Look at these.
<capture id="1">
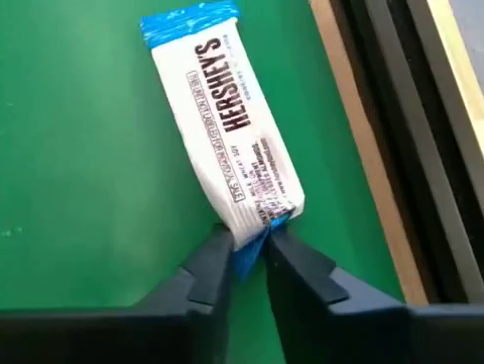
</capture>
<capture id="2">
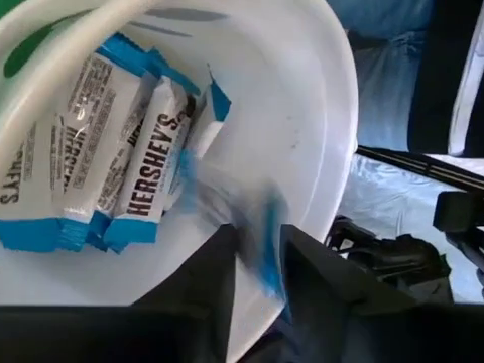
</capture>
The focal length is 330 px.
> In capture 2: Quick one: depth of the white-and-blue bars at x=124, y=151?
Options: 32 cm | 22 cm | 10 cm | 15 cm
15 cm
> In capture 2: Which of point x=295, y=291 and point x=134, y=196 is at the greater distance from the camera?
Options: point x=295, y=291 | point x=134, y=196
point x=134, y=196
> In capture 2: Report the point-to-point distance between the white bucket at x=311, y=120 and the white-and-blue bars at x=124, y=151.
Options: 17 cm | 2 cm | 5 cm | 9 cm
9 cm
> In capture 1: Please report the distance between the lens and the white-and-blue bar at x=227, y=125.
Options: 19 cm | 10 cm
10 cm
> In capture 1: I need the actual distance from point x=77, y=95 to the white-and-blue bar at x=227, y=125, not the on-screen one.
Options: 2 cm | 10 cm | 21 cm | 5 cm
5 cm
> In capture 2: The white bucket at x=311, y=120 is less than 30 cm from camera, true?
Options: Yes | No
Yes
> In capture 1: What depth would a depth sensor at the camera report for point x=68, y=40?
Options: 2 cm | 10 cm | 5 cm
10 cm
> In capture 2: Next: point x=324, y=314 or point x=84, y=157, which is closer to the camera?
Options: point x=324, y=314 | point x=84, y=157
point x=324, y=314
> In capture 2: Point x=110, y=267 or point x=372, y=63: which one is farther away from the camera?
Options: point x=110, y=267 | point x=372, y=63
point x=372, y=63
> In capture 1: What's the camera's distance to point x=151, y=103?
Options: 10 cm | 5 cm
10 cm
